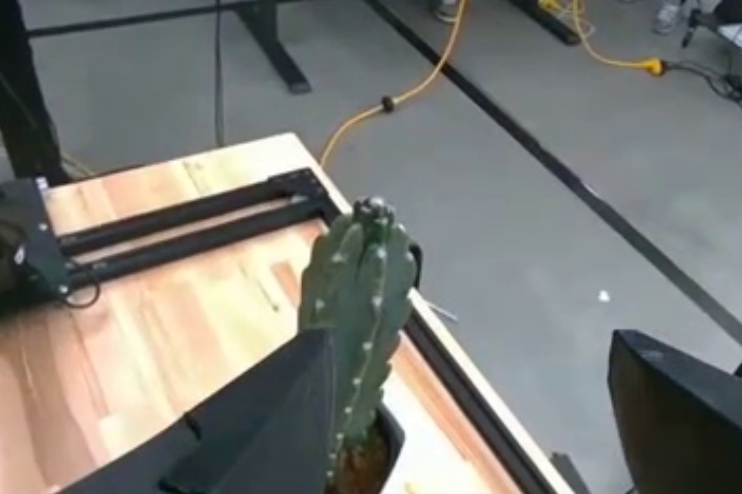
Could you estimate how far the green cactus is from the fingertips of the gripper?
26.4 cm
